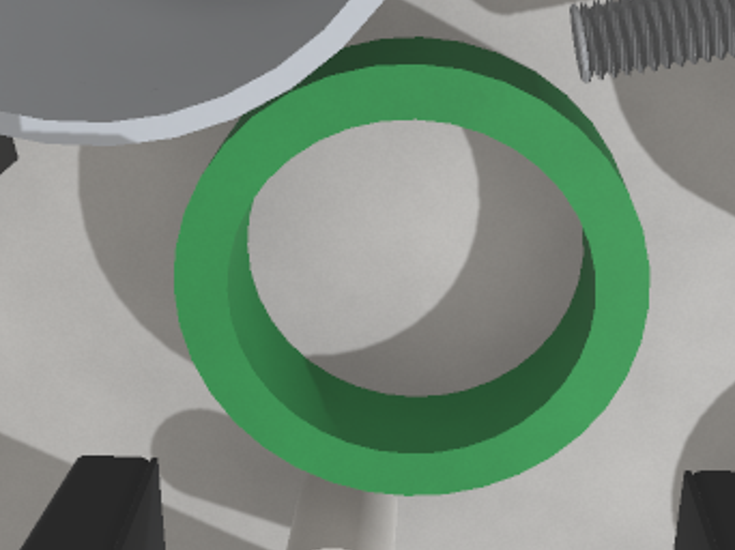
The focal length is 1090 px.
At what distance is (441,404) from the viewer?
259 mm

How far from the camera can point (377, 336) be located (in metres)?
0.258

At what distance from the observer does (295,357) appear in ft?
0.844

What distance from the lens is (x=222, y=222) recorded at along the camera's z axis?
0.222 meters

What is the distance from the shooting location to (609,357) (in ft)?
0.750
